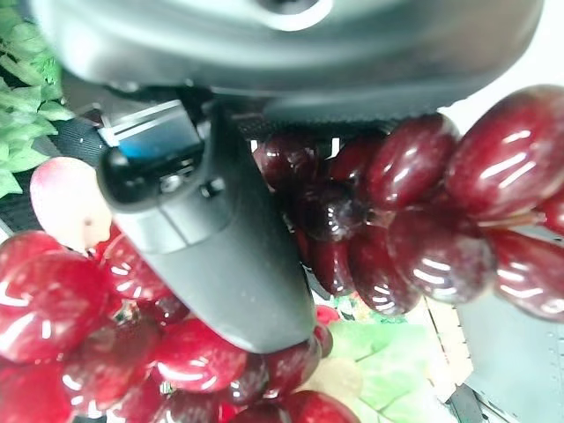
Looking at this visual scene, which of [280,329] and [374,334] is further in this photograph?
[374,334]

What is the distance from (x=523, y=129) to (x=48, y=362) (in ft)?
0.464

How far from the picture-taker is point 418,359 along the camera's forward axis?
0.416 ft

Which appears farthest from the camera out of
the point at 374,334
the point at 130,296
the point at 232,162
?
the point at 374,334

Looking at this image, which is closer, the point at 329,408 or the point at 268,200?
the point at 268,200

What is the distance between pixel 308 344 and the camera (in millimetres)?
98

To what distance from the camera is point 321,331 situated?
0.366ft

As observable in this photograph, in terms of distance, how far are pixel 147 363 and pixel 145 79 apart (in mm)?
81

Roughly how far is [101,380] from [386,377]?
0.109 meters

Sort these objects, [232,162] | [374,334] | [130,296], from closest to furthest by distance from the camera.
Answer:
[232,162], [130,296], [374,334]

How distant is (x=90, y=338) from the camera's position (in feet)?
0.264

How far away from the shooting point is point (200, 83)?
5.4 centimetres

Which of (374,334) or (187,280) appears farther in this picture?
(374,334)

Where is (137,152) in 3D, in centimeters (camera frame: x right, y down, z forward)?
(-3.2, -1.5, 5.9)

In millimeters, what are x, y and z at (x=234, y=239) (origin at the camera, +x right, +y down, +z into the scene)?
(-11, 4, 63)

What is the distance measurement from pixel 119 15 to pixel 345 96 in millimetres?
43

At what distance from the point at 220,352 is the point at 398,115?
0.087 metres

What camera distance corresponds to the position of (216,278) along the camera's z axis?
0.218 feet

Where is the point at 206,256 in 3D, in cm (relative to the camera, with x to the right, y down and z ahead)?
(-1.7, 0.8, 6.2)

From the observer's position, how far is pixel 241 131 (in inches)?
2.81

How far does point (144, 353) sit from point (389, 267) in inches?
3.23

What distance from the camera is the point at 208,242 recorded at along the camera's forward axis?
2.38 inches

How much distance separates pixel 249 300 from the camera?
0.073 meters
